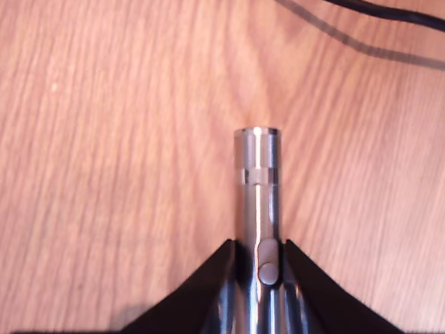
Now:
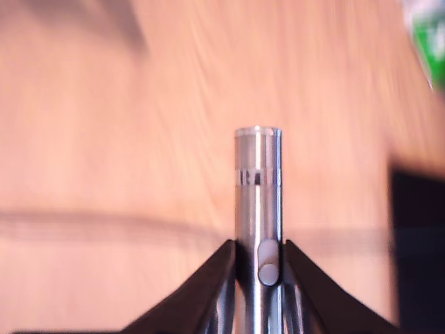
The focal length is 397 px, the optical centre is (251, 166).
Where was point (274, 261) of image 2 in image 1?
moved
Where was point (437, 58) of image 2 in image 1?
out of view
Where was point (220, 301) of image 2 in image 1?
moved
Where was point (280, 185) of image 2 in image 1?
moved
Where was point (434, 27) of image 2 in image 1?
out of view
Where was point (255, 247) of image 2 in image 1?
moved
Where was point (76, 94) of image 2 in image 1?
out of view
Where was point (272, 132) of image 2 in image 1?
moved
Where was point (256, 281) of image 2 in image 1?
moved
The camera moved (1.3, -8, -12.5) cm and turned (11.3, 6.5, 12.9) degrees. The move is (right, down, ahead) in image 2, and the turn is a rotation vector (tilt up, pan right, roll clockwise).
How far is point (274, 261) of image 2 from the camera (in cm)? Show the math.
Same point in image 1: it moved, so can't triangulate
Depth by eye: about 12.4 cm
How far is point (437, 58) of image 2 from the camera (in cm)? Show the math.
Same point in image 1: out of view, so can't triangulate
Depth by eye: about 41.2 cm
